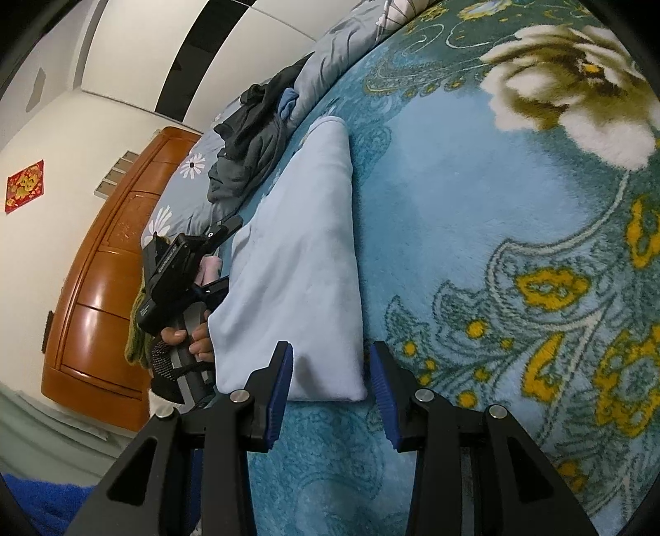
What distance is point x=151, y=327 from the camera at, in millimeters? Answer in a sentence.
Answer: Point x=151, y=327 has a depth from the camera of 232 mm.
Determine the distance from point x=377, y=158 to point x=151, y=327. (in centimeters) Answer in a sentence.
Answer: distance from point x=377, y=158 to point x=151, y=327 is roughly 28.5 cm
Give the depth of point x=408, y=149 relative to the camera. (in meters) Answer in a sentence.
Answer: The distance between the lens and point x=408, y=149 is 0.145 m.
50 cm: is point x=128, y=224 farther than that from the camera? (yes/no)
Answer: Yes
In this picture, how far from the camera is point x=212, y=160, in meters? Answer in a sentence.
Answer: The estimated depth of point x=212, y=160 from the camera is 0.872 m.
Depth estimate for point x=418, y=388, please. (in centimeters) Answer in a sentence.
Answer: Point x=418, y=388 appears at a camera distance of 8.1 cm.
